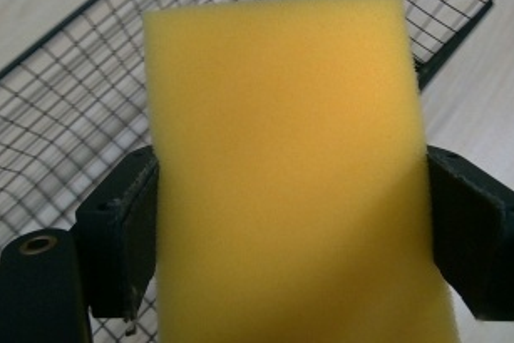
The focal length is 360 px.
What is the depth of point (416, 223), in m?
0.08
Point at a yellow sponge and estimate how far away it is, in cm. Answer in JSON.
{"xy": [295, 263], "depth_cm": 7.8}
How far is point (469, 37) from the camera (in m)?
0.26
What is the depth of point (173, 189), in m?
0.08
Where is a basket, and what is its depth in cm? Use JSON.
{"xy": [5, 166], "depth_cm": 22.6}
